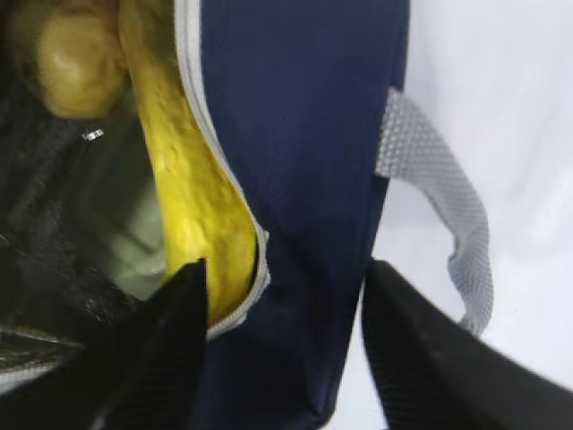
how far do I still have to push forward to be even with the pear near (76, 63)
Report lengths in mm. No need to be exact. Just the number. 127
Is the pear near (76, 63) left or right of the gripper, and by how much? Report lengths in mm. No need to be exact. 99 left
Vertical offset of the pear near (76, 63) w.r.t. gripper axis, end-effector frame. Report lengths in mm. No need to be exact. 44 up
